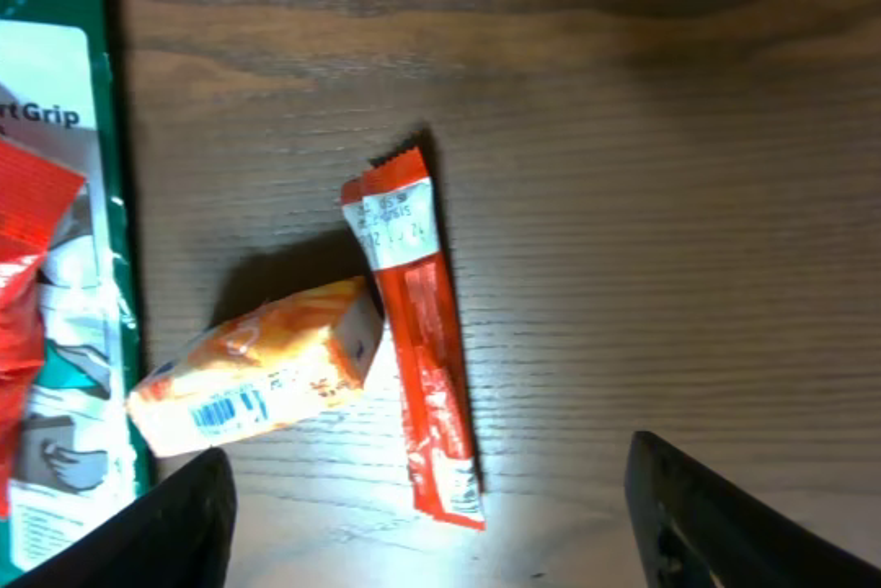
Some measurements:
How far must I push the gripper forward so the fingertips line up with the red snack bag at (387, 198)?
~9.6 centimeters
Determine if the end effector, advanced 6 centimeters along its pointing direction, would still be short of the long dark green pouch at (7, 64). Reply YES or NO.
YES
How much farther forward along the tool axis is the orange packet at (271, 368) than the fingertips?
~5.8 centimeters
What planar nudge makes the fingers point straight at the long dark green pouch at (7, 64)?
Left by 12.9 centimeters; up by 6.8 centimeters
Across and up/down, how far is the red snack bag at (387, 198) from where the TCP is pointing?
Left by 1.0 centimeters; up by 2.8 centimeters
